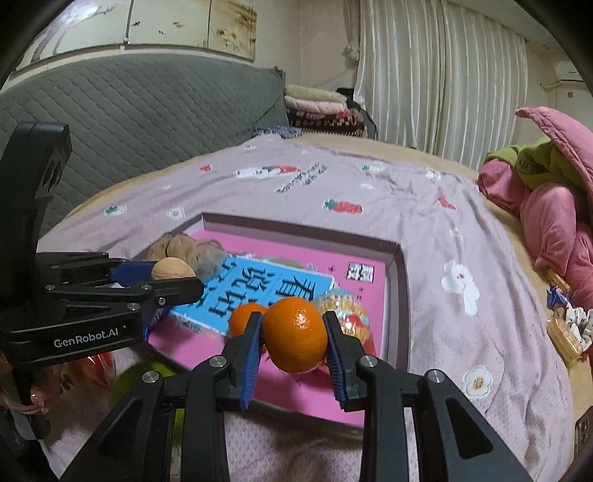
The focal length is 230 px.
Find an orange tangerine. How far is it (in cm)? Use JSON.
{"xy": [295, 334], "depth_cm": 9.1}
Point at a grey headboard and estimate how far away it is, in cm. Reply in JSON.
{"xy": [129, 122], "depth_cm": 55.6}
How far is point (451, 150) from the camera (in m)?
1.904
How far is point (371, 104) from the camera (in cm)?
199.4
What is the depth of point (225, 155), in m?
0.755
